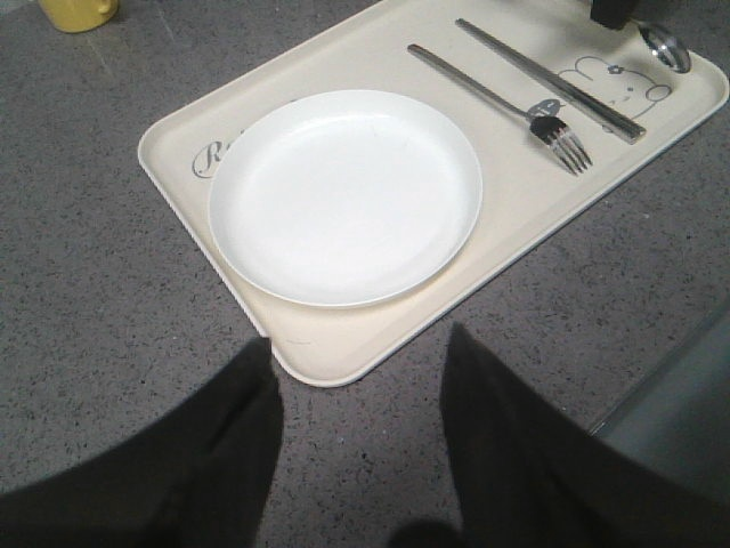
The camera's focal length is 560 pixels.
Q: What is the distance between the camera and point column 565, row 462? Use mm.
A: Depth: 74 mm.
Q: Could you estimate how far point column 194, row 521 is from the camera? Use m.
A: Depth: 0.071 m.
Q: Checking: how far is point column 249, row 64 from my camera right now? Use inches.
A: I'd estimate 19.2 in.
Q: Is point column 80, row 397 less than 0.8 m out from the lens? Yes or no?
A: yes
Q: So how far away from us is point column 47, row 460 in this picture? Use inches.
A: Roughly 12.3 in.
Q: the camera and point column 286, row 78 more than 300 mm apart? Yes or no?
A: yes
